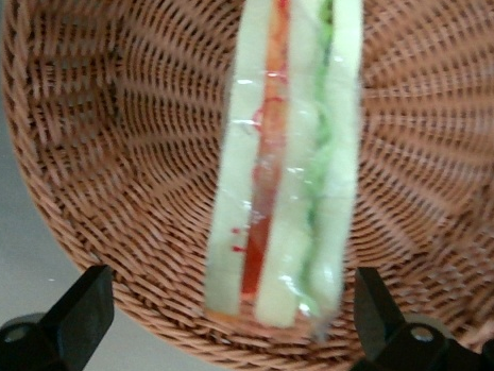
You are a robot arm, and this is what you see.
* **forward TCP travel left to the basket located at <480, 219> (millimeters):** 59
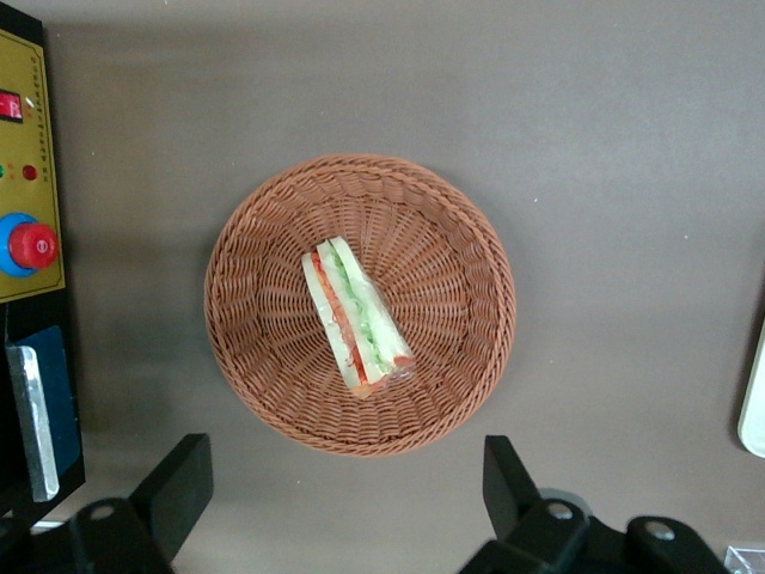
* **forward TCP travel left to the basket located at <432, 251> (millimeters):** 310
